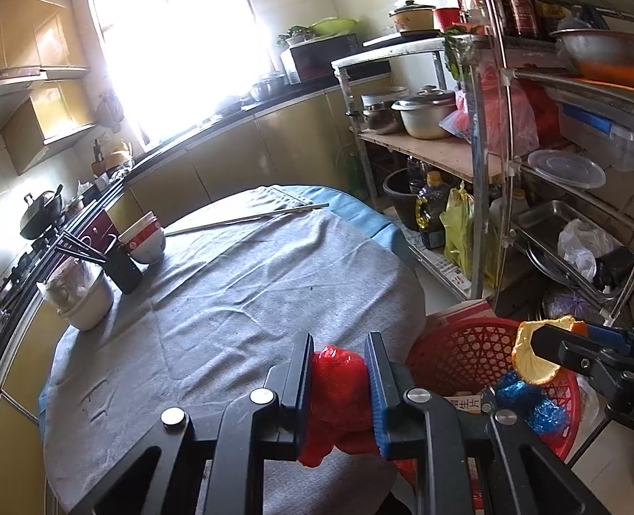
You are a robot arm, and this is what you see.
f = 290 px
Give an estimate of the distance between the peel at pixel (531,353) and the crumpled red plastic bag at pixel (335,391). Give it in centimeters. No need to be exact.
12 centimeters.
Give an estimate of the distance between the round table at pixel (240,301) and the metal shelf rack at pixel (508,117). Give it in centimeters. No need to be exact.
57 centimeters.
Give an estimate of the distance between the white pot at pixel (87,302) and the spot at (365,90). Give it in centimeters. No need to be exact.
168 centimeters.
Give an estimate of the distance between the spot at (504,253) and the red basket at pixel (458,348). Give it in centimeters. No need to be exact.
38 centimeters.
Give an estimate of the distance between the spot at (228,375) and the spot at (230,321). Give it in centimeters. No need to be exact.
10 centimeters.
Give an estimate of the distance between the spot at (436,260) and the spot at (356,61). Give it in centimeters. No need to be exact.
70 centimeters.
